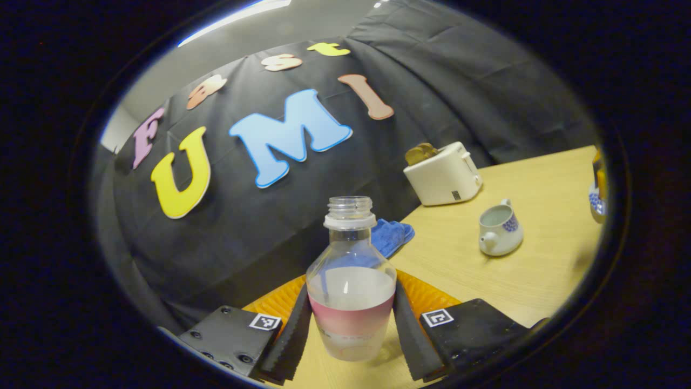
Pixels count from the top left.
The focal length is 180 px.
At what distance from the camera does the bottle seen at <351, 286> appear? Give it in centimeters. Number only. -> 9.1
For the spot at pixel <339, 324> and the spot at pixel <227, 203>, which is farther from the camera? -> spot at pixel <227, 203>
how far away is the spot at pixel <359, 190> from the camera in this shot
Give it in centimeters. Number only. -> 49.8
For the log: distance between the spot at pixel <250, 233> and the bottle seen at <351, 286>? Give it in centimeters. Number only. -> 41.4
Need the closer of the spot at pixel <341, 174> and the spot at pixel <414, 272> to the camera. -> spot at pixel <414, 272>
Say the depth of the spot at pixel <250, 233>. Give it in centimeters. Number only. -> 40.9
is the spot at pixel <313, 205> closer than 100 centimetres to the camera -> Yes.
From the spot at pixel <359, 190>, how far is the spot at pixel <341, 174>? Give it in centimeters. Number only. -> 7.4
